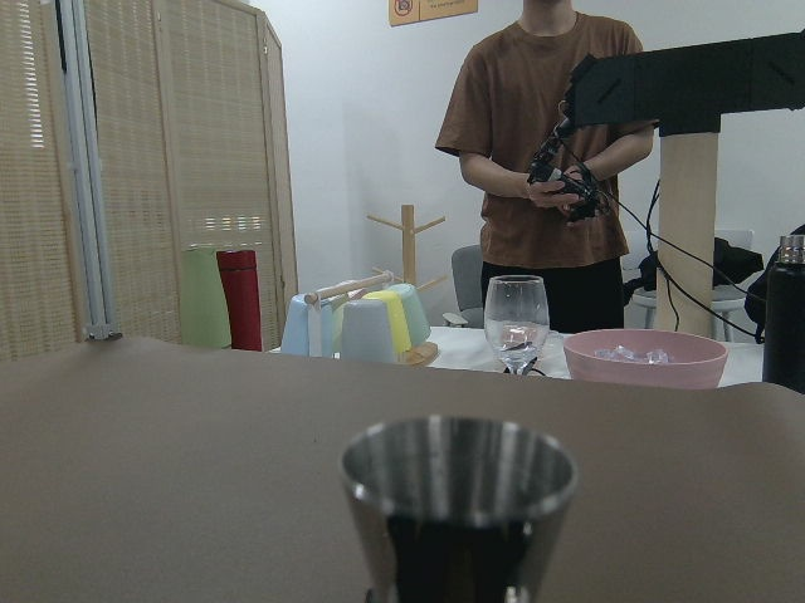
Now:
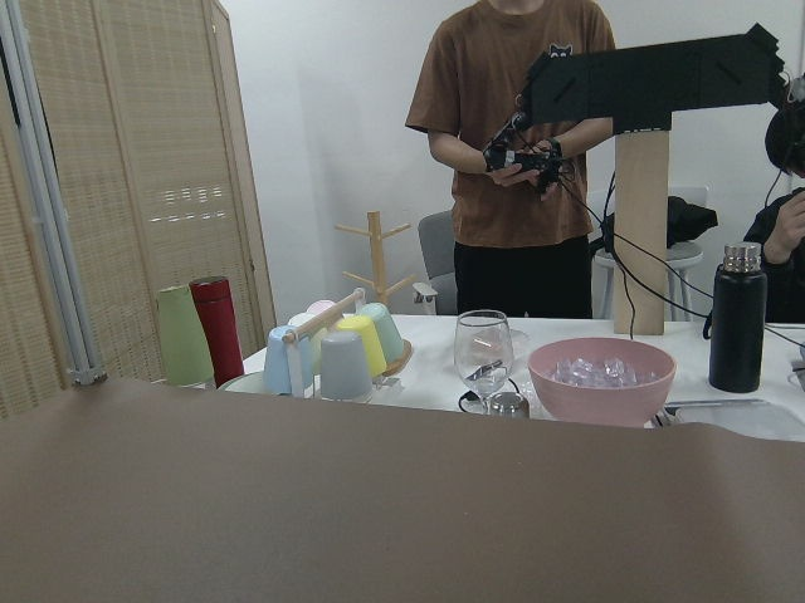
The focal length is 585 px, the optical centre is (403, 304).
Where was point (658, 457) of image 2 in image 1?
[713, 409]
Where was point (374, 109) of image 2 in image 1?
[414, 144]
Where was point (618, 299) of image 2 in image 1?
[661, 310]
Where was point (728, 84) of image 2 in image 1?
[782, 85]
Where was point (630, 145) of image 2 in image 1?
[677, 147]
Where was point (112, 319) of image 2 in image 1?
[138, 314]
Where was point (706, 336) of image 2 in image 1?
[758, 338]
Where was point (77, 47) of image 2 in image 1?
[134, 48]
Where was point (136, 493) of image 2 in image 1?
[133, 414]
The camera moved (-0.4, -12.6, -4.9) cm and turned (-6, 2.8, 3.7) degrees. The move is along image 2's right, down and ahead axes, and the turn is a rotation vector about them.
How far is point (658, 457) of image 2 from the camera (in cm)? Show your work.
In image 1: (713, 409)
Lens distortion: small
Corrected for the turn = (713, 409) rotated by (6, -2.8, -3.7) degrees = (678, 326)
Disparity in y = 326 − 457 = -131 px
Pixels from centre = 326 − 304 = 22 px
Depth = (focal length × move down − pixels from centre × move ahead) / disparity = (585 × (-12.6) − 22 × (-4.9)) / (-131) = (-7371 − (-107.8)) / (-131) = -7263.2 / (-131) = 55.4 cm
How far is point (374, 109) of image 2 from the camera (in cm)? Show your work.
In image 1: (414, 144)
Lens distortion: small
Corrected for the turn = (414, 144) rotated by (6, -2.8, -3.7) degrees = (373, 76)
Disparity in y = 76 − 109 = -33 px
Pixels from centre = 76 − 304 = -228 px
Depth = (focal length × move down − pixels from centre × move ahead) / disparity = (585 × (-12.6) − (-228) × (-4.9)) / (-33) = (-7371 − 1117.2) / (-33) = -8488.2 / (-33) = 257.2 cm
